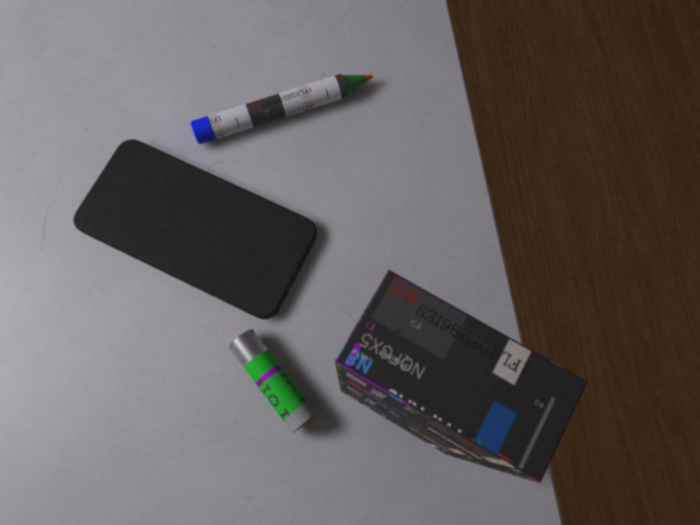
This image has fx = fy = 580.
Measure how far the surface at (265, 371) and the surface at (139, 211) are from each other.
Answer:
13.7 cm
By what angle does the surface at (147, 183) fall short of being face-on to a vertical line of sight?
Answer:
0°
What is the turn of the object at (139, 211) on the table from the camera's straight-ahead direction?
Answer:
65°
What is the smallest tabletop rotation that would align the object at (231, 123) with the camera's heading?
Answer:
69°
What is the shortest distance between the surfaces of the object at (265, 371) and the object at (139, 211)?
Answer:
0.9 cm
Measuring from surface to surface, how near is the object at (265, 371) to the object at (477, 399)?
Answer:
1.9 cm
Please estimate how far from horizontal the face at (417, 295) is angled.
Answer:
1°
